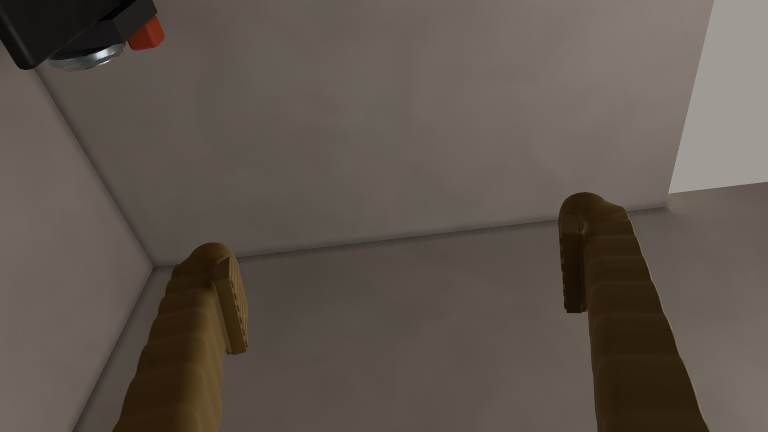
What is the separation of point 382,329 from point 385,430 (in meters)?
0.373

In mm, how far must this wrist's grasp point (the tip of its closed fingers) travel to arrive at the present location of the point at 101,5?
1368

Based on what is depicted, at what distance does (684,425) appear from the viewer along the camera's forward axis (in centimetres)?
8.8

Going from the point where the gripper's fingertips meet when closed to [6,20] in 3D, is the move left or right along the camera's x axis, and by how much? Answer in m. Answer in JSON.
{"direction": "left", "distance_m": 0.720}

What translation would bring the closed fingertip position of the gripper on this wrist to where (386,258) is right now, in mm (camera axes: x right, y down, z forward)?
(4, 152, 1839)

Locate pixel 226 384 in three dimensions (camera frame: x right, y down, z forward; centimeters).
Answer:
(-52.7, 56.3, 171.2)

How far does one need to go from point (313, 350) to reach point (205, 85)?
0.974m

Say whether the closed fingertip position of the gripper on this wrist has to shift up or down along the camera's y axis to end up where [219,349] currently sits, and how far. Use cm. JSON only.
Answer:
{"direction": "down", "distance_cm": 2.8}

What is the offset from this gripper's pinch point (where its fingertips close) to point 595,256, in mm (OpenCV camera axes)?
(64, -6, -63)

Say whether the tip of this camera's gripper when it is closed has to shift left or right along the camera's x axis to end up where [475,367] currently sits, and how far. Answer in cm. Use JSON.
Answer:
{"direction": "right", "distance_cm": 28.3}

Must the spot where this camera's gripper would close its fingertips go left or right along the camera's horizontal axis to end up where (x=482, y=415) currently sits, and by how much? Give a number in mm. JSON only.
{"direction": "right", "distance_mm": 280}

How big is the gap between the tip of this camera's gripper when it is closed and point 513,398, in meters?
1.436

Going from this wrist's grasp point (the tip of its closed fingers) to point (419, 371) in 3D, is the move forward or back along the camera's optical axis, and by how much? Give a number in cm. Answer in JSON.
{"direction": "forward", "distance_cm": 140.5}

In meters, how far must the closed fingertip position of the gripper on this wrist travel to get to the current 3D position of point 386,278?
1.765

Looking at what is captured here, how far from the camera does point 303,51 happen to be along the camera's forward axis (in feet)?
5.435

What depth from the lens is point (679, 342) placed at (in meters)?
1.577

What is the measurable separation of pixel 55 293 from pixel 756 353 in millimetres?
2176

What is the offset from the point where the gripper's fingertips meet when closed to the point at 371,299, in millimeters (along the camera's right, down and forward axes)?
(-53, 292, 1677)

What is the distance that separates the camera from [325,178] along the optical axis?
1.966 meters

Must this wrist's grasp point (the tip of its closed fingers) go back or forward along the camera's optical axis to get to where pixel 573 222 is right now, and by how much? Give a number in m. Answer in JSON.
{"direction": "back", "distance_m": 0.037}
